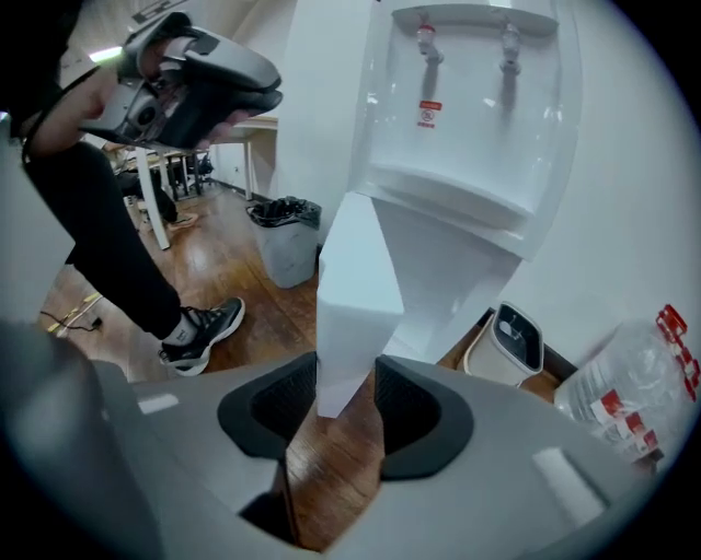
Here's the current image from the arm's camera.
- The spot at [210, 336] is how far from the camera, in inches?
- It's roughly 13.8 in from the lens.
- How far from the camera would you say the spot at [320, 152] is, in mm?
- About 511 mm from the camera.
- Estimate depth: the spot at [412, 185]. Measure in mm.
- 191 mm, roughly.
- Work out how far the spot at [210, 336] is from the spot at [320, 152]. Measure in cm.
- ~68.5 cm
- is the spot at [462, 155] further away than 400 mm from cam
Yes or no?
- no
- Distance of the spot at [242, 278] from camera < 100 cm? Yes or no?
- yes
